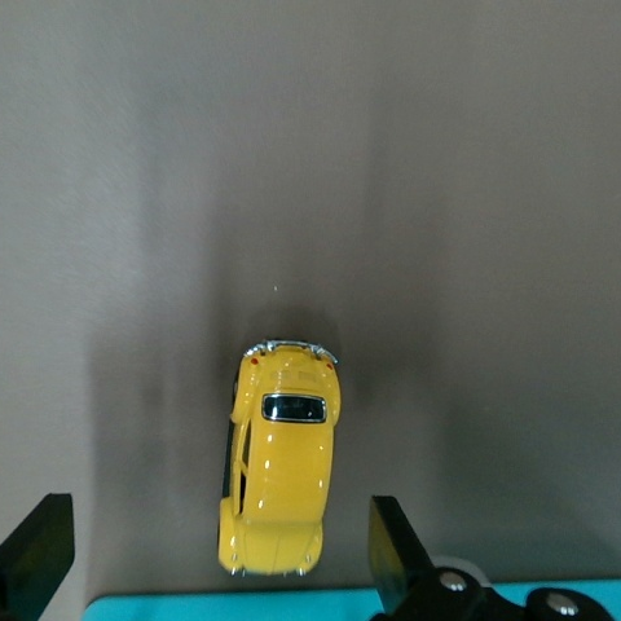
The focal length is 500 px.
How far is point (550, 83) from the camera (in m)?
0.219
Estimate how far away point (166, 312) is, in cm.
21.7
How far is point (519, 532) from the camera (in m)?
0.254
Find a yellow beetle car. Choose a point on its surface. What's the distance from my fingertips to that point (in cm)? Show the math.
Where the fingertips would meet: at (223, 505), depth ≈ 16.4 cm
Yellow beetle car: at (286, 388), depth ≈ 19.4 cm
Ahead = object depth − fingertip depth = 19.4 − 16.4 = 3.0 cm
Right of the fingertips ≈ 2.3 cm
Down from the fingertips ≈ -3.4 cm
Distance = √(ahead² + right² + down²) = √(3.0² + 2.3² + (-3.4)²) = 5.1 cm
